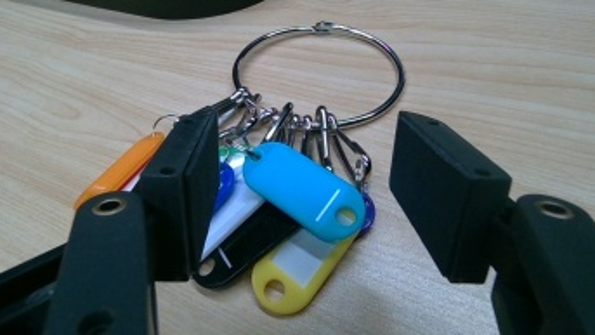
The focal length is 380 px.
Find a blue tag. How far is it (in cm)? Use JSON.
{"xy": [295, 183], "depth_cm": 13.1}
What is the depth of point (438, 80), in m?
0.190
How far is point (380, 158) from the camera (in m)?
0.160
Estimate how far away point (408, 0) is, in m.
0.247
